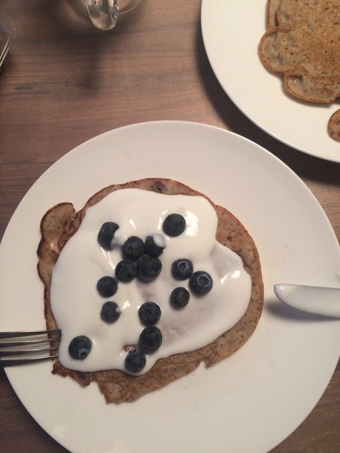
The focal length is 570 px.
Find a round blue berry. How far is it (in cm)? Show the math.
Position in the image: (150, 339)
Edge pixels: (143, 351), (157, 327)
Size in the image = √((157 − 143)² + (351 − 327)²) = 28 px
Actual size ≈ 2.0 cm
Depth = focal length × actual size ÷ size in the image = 570 × 2.0 ÷ 28 = 40.7 cm
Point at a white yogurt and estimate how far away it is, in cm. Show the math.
Position in the image: (133, 293)
Edge pixels: (53, 313), (230, 250)
Size in the image = √((230 − 53)² + (313 − 250)²) = 188 px
Actual size ≈ 13.9 cm
Depth = focal length × actual size ÷ size in the image = 570 × 13.9 ÷ 188 = 42.1 cm
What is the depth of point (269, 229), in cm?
43.9
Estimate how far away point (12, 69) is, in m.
0.488
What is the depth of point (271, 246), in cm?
43.7
